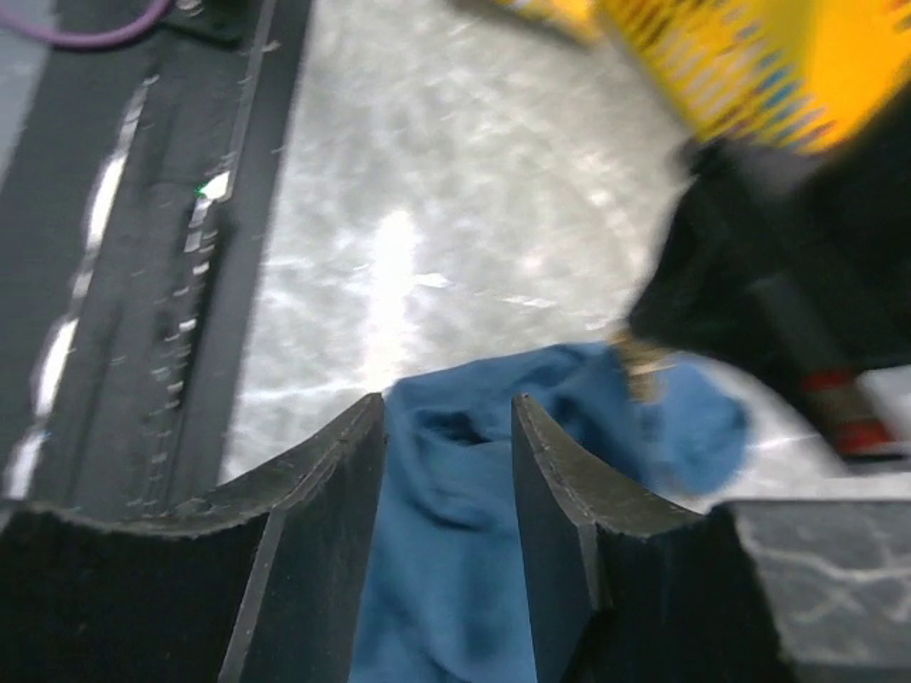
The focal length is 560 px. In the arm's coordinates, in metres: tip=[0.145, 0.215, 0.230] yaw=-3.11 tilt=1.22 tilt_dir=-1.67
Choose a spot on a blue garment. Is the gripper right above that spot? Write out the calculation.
Blue garment: at (444, 605)
Spot straight below the gripper: (337, 474)
Error right in the image ~ 0.058 m
Error up in the image ~ -0.071 m
Image right, in the arm's axes = (cos(yaw), sin(yaw)) = (cos(-3.11), sin(-3.11)) = (-1.000, -0.032)
Image up, in the arm's axes = (-sin(yaw), cos(yaw)) = (0.032, -1.000)
Move = error right * image right + error up * image up = 0.058 * (-1.000, -0.032) + (-0.071) * (0.032, -1.000) = (-0.060, 0.069) m
New position = tip + move = (0.145, 0.215) + (-0.060, 0.069) = (0.085, 0.284) m
Distance to move = sqrt((-0.060)**2 + 0.069**2) = 0.091 m
Lined up (within 0.02 m)? 0.091 >= 0.02, so no
